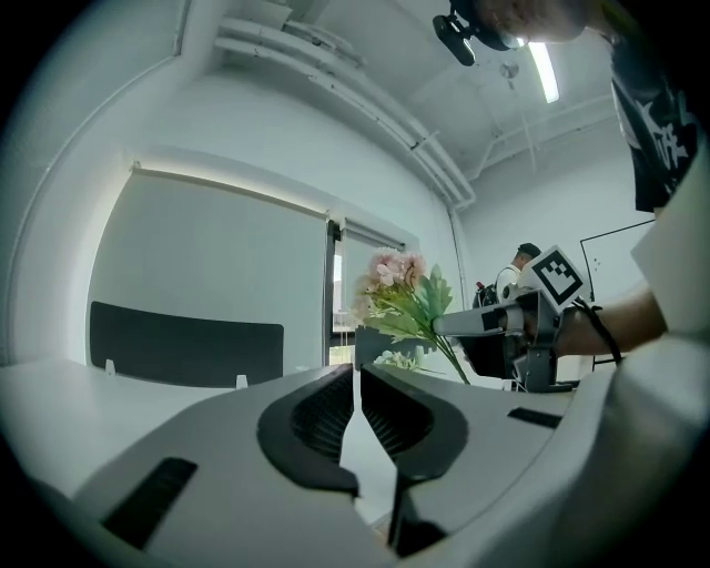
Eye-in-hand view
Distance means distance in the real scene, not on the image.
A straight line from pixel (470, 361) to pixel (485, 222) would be 273 centimeters long.
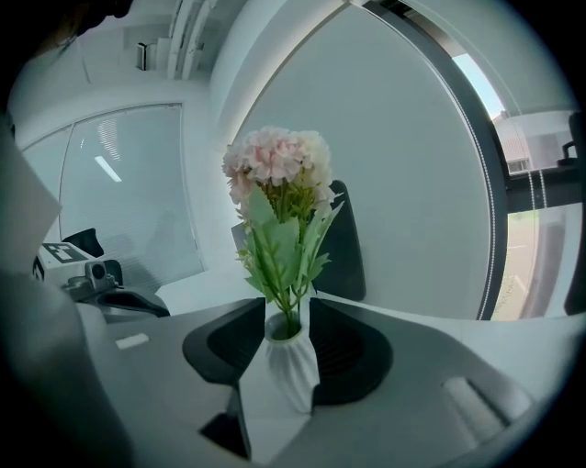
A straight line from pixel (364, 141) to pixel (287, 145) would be 34 centimeters long.
